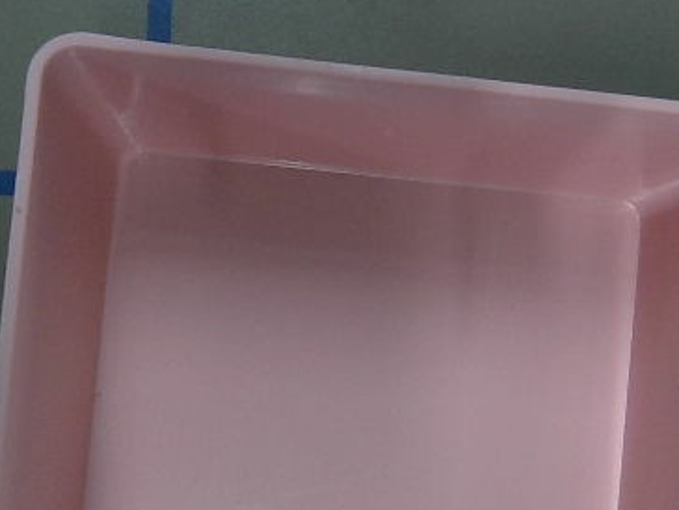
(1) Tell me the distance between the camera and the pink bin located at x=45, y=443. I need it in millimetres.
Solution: roughly 290 millimeters
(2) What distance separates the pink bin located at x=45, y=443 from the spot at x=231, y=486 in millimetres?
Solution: roughly 86 millimeters
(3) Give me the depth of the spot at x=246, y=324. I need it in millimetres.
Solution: roughly 353 millimeters
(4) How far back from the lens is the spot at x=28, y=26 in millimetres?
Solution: roughly 361 millimeters
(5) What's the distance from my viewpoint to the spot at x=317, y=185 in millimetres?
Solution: roughly 362 millimeters
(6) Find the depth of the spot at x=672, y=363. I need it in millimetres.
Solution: roughly 338 millimeters
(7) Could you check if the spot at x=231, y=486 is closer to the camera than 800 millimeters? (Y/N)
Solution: Y
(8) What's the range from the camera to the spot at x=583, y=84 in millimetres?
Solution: roughly 380 millimeters
